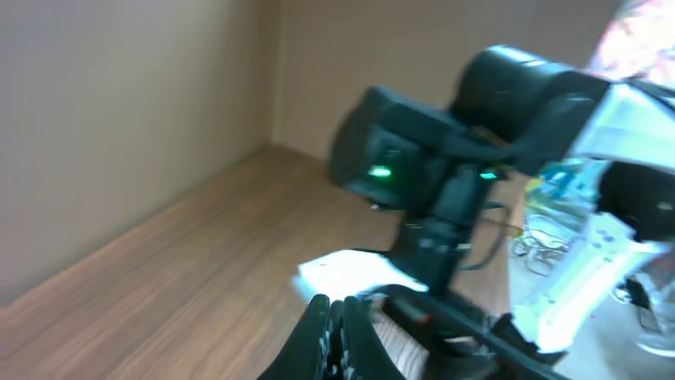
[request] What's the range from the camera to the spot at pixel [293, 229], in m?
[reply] 0.817
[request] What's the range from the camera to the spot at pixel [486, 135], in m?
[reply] 0.228
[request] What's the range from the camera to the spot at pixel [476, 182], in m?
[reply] 0.241
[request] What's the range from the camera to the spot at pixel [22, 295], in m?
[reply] 0.571
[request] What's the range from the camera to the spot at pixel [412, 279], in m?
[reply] 0.250
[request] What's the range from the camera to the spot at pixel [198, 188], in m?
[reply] 0.894
